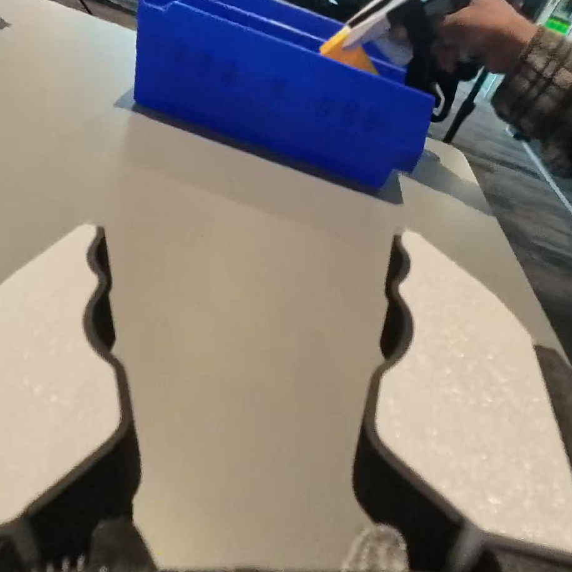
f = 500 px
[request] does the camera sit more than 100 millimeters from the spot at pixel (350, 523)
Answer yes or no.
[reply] Yes.
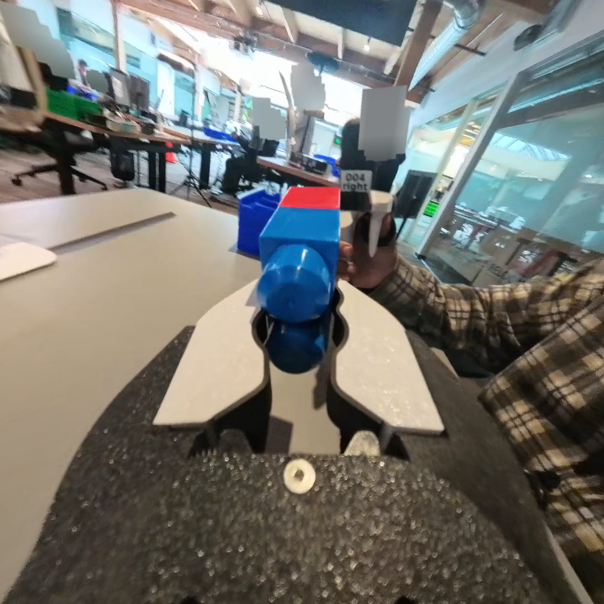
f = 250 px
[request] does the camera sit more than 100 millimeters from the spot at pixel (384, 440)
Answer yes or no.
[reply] No.
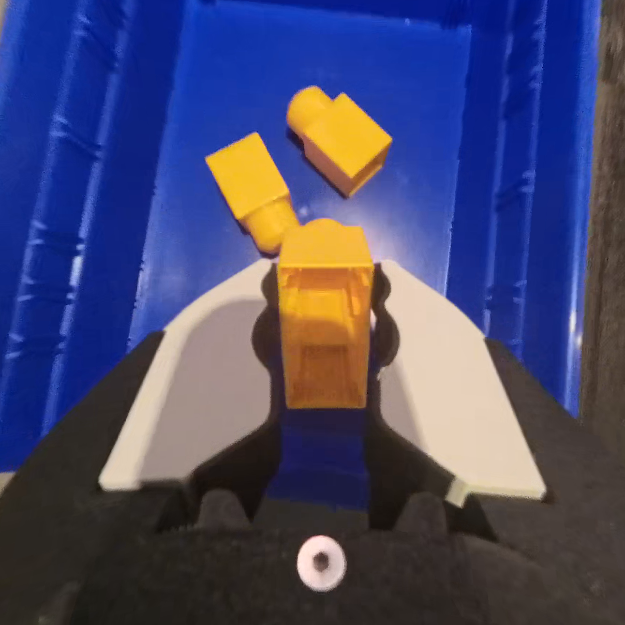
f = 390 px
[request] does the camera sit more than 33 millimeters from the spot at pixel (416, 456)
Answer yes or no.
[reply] Yes.
